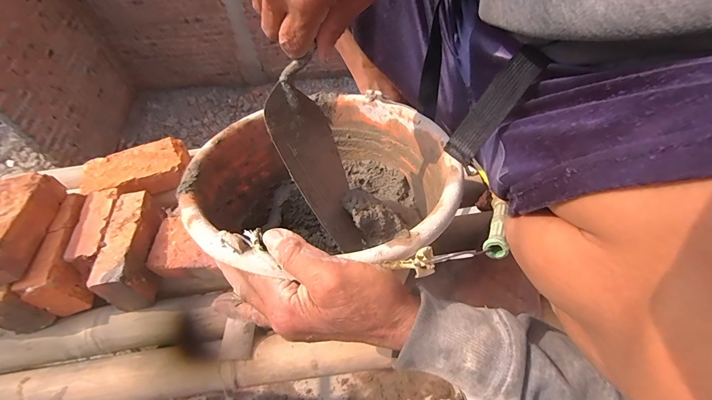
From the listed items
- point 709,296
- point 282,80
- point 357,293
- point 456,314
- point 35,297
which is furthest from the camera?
point 35,297

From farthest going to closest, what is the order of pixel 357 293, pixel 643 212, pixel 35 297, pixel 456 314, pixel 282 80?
pixel 35 297, pixel 282 80, pixel 456 314, pixel 357 293, pixel 643 212

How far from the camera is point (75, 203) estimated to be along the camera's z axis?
0.469m

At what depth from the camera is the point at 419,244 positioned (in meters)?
0.261

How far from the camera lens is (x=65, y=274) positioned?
0.410m

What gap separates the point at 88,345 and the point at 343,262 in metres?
0.417

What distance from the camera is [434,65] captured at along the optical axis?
14.72 inches

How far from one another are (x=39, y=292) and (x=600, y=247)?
0.551 metres

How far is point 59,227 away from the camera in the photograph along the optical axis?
0.441 meters

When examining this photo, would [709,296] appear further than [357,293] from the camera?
No

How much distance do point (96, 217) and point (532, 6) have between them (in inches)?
21.43

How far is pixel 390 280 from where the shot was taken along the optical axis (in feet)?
0.749

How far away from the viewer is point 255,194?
1.416 feet

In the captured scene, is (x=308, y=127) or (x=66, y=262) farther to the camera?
(x=66, y=262)

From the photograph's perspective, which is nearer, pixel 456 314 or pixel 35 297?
pixel 456 314

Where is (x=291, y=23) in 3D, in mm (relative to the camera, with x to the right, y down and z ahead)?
(-47, -129, 241)

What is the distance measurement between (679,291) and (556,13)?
0.478 feet

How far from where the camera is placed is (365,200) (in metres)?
0.325

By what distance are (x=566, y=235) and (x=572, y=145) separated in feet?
0.132

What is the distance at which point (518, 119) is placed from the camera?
24.1cm

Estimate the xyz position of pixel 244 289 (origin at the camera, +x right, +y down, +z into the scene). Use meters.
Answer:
(-0.088, 0.071, 0.262)

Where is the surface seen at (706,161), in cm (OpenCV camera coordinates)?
(9.1, -1.0, 8.6)

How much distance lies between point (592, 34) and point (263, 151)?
36.0 centimetres
